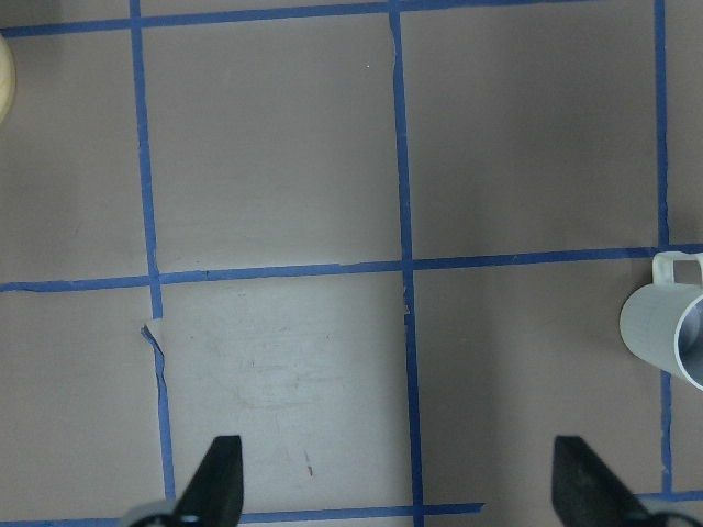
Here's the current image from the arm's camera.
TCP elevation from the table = 32.3cm
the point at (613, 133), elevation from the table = 0.0cm
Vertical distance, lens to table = 48.0cm
